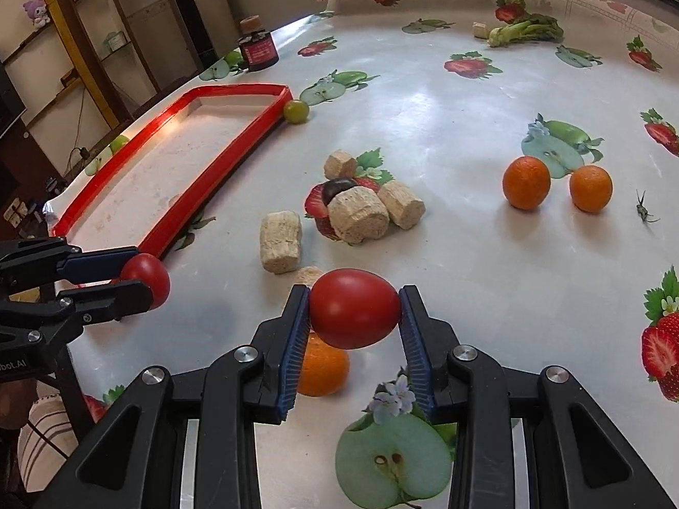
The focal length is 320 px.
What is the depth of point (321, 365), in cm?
13.8
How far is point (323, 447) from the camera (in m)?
0.131
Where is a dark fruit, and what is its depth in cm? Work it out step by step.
Position in the image: (334, 186)
Edge pixels: (321, 197), (350, 178)
Apparent size = sqrt((350 - 321)^2 + (197 - 178)^2) = 35 px
Actual size: about 2.4 cm
Distance = focal length * actual size / apparent size = 320 * 2.4 / 35 = 21.9 cm
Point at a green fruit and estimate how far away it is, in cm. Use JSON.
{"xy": [396, 460], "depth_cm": 12.1}
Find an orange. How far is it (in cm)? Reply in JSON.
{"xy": [525, 182], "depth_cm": 18.6}
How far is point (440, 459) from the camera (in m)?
0.117
